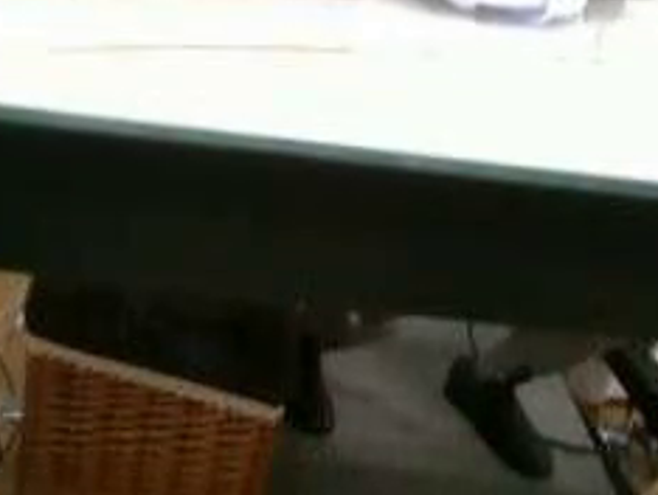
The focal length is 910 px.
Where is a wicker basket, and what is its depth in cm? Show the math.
Position in the image: (150, 457)
Edges: (25, 423), (262, 492)
Span in the image = sqrt((262 - 25)**2 + (492 - 423)**2) = 247 px
Physical span ~ 28.5 cm
Distance = focal length * physical span / span in the image = 910 * 28.5 / 247 = 105.0 cm
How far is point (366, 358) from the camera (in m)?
1.497
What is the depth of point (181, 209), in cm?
27.7
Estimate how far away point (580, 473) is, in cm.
131.9
